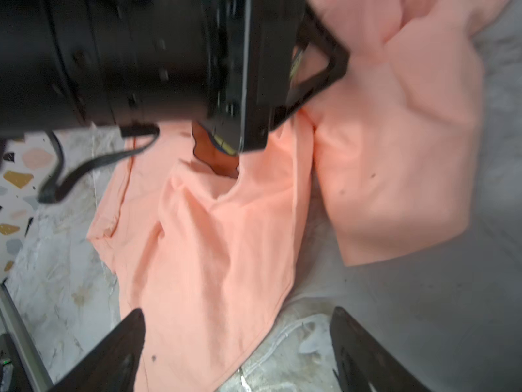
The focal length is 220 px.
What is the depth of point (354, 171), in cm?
14.4
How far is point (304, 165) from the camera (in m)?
0.157
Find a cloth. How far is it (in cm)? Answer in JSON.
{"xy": [195, 236], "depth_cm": 21.6}
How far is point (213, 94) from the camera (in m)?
0.100
